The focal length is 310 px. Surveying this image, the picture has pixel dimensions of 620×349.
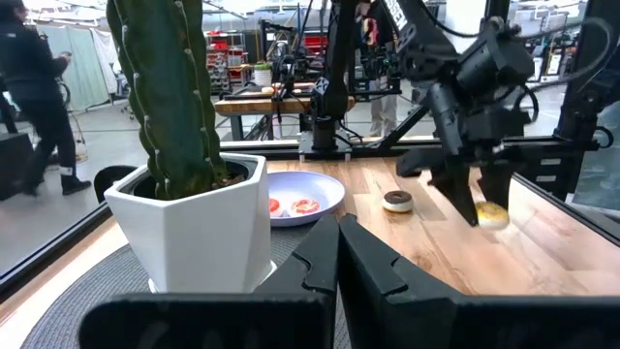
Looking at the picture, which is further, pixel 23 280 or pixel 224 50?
pixel 224 50

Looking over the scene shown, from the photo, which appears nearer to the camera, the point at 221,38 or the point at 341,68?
the point at 341,68

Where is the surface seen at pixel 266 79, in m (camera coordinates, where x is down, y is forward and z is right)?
(-0.580, 1.843, -0.269)

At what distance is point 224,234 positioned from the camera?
0.264 metres

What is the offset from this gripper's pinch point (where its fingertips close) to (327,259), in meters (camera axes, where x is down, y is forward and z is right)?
(0.000, -0.038, -0.007)

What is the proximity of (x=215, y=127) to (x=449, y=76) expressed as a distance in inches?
12.65

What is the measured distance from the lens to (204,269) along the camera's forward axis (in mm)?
266

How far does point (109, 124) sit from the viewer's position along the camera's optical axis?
13.243ft

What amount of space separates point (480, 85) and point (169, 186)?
1.224 feet

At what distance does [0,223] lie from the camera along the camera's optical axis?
2076mm

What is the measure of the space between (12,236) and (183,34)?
2.475m

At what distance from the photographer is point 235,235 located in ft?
0.888

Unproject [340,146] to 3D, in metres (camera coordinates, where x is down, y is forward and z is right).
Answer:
(-0.075, 0.763, 0.068)

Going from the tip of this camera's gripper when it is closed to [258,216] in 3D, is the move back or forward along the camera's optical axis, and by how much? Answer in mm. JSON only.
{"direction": "forward", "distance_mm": 176}

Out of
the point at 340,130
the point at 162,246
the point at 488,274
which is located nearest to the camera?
the point at 162,246

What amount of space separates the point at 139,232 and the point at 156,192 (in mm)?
41

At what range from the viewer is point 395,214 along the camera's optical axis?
47.7 centimetres

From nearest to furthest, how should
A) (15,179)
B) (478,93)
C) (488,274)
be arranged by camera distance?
(488,274) < (478,93) < (15,179)

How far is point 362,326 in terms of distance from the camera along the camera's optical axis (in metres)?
0.073

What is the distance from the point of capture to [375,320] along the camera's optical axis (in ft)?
0.210

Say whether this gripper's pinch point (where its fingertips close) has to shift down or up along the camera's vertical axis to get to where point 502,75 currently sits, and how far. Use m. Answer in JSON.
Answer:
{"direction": "up", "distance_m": 0.139}

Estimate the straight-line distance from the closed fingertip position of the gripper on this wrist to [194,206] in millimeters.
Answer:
164

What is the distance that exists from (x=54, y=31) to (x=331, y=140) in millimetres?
4299

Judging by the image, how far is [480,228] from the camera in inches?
16.96

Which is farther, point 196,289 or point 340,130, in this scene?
point 340,130

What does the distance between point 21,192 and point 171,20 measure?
325.7cm

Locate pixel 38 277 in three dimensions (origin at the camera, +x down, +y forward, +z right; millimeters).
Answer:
(117, 363, -321)
